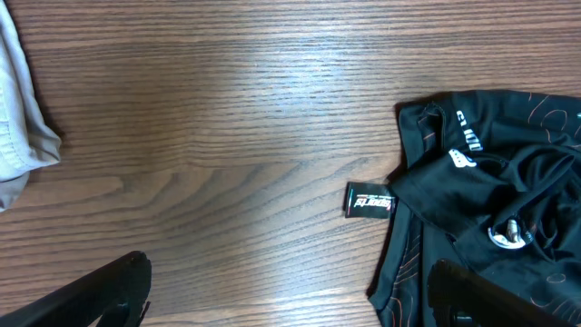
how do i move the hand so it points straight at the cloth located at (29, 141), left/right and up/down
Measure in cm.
left by 15.4 centimetres, up by 0.9 centimetres
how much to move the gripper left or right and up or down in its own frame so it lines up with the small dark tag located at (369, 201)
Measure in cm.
right by 6.6 centimetres, down by 6.3 centimetres
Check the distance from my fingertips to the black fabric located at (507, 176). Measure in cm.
21.0 centimetres
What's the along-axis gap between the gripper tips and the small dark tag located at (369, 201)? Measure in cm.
13.6 centimetres
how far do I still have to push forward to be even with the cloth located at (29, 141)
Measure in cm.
8.9 centimetres
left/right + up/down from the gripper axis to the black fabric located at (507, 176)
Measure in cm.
right by 16.5 centimetres, down by 3.4 centimetres
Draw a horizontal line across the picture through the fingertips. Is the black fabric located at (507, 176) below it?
no
